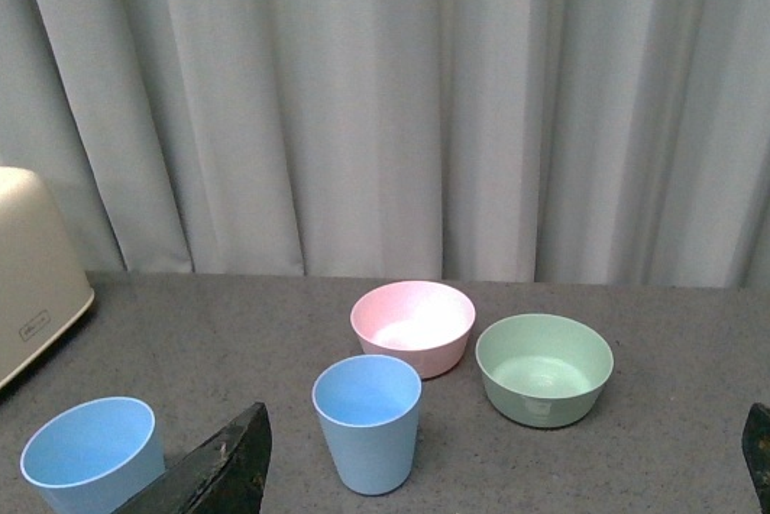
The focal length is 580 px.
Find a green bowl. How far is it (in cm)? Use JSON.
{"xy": [544, 365], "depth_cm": 55.3}
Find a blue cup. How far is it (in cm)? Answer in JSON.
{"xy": [365, 397], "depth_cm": 45.0}
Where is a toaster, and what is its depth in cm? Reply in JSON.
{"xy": [36, 288], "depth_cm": 55.2}
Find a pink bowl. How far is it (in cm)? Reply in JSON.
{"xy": [416, 322], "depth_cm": 60.9}
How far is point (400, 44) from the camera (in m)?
0.563
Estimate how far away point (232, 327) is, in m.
0.620
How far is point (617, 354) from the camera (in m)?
0.582
